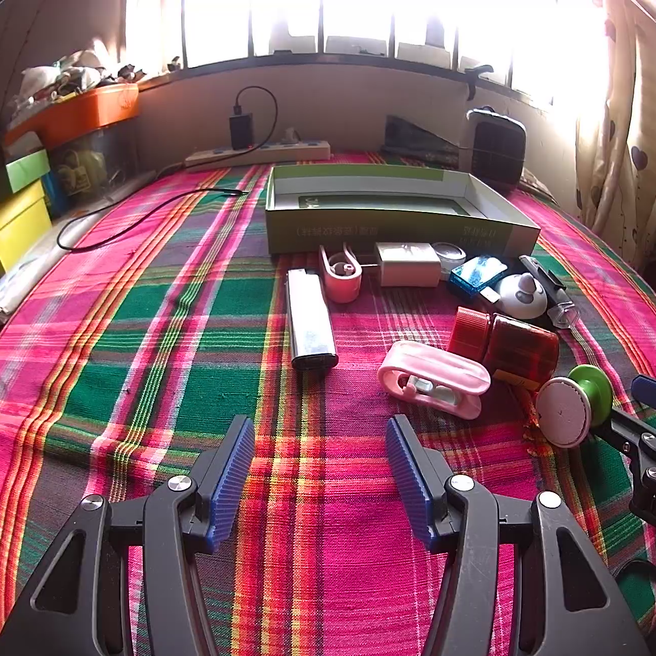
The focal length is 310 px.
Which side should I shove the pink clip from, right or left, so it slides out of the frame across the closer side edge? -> left
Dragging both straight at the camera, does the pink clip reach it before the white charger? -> yes
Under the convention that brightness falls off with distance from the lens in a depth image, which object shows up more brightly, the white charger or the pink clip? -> the pink clip
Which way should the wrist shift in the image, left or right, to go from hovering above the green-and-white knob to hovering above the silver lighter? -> left
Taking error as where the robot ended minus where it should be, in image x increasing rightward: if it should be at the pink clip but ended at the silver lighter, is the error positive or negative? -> negative
